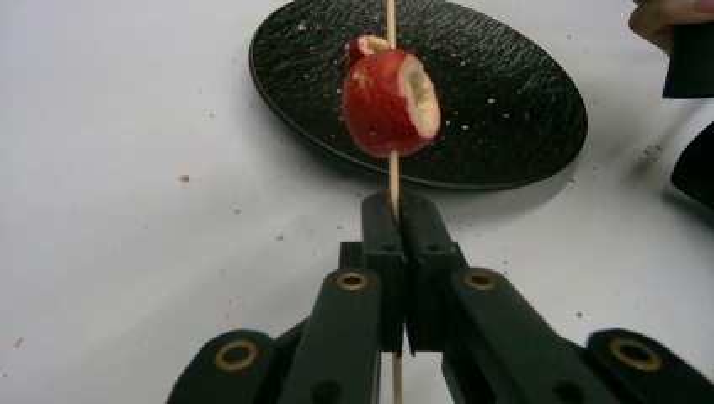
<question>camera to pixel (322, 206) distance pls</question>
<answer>Seen from the camera, pixel (322, 206) lies at a depth of 17.5 centimeters.</answer>
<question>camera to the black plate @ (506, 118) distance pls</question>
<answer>Seen from the camera, the black plate @ (506, 118) lies at a depth of 22.4 centimeters.</answer>
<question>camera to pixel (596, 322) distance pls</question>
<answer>Seen from the camera, pixel (596, 322) lies at a depth of 15.7 centimeters.</answer>
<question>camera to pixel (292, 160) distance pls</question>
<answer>Seen from the camera, pixel (292, 160) lies at a depth of 19.1 centimeters.</answer>
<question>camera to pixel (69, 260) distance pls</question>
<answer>Seen from the camera, pixel (69, 260) lies at a depth of 14.1 centimeters.</answer>
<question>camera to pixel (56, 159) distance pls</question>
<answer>Seen from the camera, pixel (56, 159) lies at a depth of 17.0 centimeters.</answer>
